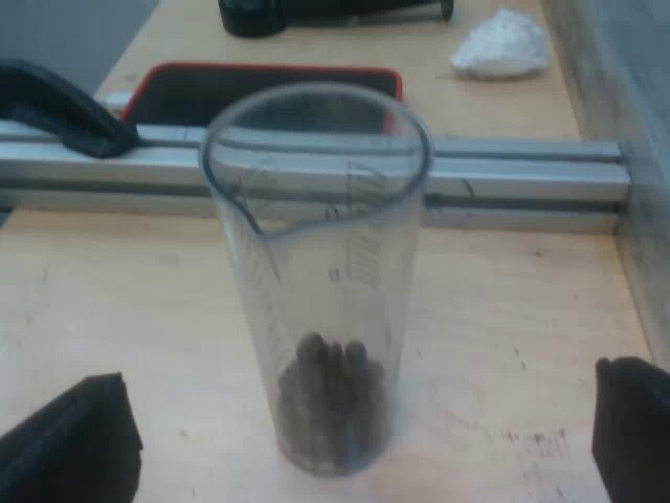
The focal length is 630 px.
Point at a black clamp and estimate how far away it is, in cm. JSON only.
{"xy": [52, 105], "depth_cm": 28.3}
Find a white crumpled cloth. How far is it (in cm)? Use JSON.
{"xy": [503, 47], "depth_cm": 36.4}
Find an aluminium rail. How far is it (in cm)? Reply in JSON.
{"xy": [523, 173], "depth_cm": 27.4}
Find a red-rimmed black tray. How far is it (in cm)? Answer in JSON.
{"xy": [199, 92], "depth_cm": 34.8}
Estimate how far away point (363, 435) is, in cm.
20.0
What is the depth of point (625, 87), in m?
0.283
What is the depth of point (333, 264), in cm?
13.8
